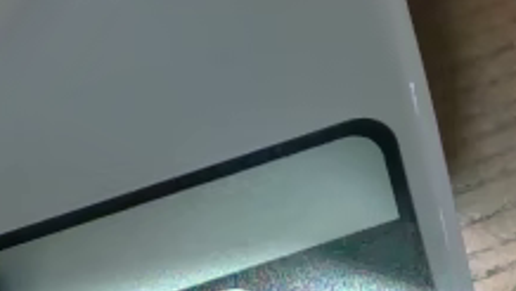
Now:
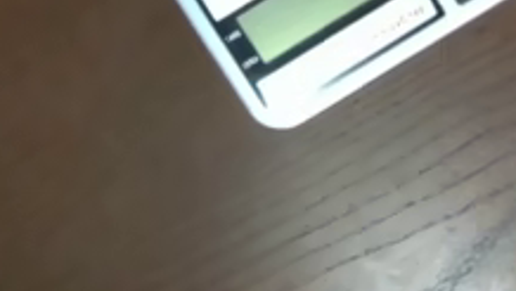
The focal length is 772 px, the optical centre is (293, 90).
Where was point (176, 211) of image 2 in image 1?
out of view
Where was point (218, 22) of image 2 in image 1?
out of view
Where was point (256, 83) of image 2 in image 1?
out of view
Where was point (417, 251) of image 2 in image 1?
out of view
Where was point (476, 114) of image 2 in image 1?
out of view
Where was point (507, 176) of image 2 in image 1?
out of view
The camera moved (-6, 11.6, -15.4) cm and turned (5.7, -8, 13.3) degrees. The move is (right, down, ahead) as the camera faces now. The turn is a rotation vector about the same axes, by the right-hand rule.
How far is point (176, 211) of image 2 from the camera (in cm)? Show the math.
In image 1: out of view, so can't triangulate
Estimated depth ≈ 28.1 cm
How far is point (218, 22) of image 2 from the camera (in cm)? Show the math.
In image 1: out of view, so can't triangulate
Estimated depth ≈ 25.2 cm
